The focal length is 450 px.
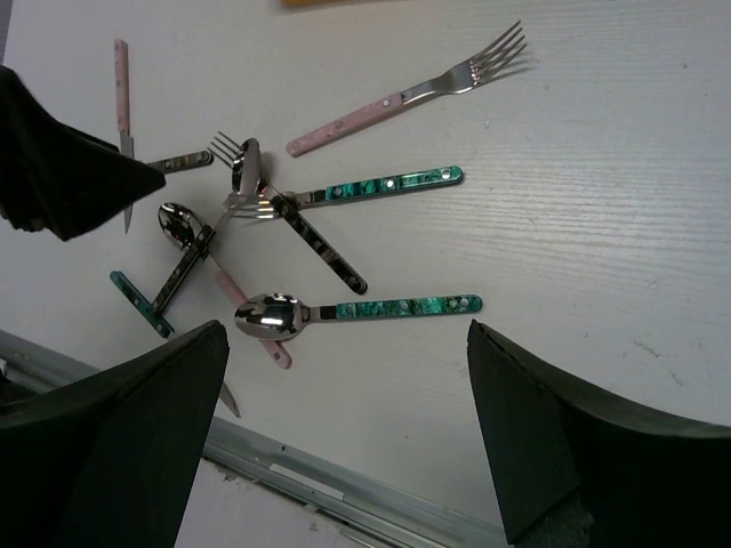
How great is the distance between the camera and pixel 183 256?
0.450 m

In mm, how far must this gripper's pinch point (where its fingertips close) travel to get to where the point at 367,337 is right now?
217

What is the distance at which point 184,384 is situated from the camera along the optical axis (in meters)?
0.112

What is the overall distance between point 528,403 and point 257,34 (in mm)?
463

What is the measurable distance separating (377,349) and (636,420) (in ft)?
0.966

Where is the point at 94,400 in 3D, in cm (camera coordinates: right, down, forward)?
(-4.9, 2.2, 8.0)

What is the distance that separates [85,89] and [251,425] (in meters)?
0.480

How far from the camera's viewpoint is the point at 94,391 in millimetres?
86

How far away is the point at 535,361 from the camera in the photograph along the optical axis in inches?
4.08

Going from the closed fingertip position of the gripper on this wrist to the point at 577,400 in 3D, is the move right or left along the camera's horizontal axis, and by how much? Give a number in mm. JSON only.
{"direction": "right", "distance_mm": 46}

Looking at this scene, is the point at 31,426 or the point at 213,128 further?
the point at 213,128

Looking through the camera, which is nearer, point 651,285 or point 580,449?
point 580,449

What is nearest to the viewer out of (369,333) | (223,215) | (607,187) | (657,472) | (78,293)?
(657,472)

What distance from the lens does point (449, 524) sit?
1.066 ft

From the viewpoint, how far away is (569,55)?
0.313m

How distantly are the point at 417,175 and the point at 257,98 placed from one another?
195 millimetres

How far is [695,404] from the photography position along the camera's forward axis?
265 millimetres

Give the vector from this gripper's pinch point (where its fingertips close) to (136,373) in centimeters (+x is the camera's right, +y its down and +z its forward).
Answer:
(-4.3, 0.3, -5.4)

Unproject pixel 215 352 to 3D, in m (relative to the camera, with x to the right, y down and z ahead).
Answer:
(-0.046, 0.022, 0.136)

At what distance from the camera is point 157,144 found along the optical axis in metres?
0.495

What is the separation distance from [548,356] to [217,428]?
30.9cm

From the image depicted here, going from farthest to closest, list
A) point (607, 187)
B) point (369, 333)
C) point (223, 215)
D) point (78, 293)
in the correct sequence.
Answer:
point (78, 293)
point (223, 215)
point (369, 333)
point (607, 187)

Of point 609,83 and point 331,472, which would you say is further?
point 331,472

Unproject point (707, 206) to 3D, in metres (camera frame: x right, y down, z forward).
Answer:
(0.209, -0.046, 0.270)

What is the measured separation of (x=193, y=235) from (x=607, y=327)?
37.1 cm

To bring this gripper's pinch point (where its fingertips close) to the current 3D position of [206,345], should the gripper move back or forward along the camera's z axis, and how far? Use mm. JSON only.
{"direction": "back", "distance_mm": 22}

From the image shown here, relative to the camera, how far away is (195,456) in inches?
4.81
